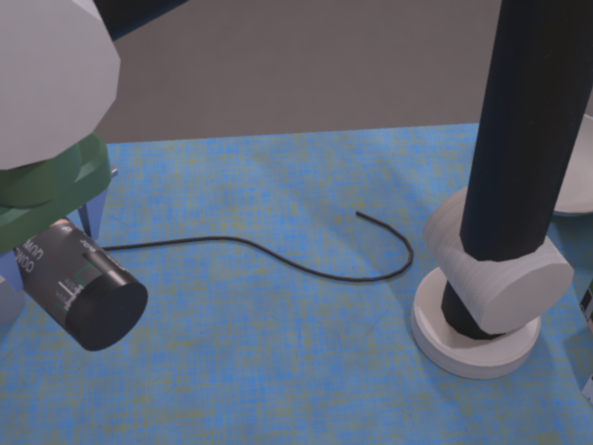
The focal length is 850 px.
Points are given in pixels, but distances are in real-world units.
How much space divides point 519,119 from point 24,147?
383 millimetres

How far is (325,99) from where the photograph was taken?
7.612 ft

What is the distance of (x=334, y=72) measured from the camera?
2393 mm

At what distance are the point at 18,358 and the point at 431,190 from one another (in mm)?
532

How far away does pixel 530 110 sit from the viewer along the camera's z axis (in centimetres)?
64.4

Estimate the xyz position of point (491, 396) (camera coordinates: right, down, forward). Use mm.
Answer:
(208, 185, 900)

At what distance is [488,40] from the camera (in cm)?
251.3

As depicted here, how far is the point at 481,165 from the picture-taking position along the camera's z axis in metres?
0.725

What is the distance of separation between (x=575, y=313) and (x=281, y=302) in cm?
33.9

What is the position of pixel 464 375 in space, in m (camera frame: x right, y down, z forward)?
(0.180, 0.164, 0.907)

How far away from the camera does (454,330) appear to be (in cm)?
91.0

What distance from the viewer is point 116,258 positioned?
3.291 feet

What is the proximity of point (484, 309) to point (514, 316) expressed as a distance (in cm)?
5.6

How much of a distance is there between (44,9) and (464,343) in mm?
634

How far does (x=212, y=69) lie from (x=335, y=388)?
5.328ft

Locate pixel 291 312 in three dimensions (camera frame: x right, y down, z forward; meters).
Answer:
(-0.005, 0.101, 0.962)

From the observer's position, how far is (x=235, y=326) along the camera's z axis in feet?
3.109

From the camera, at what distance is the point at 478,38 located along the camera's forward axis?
2.517m
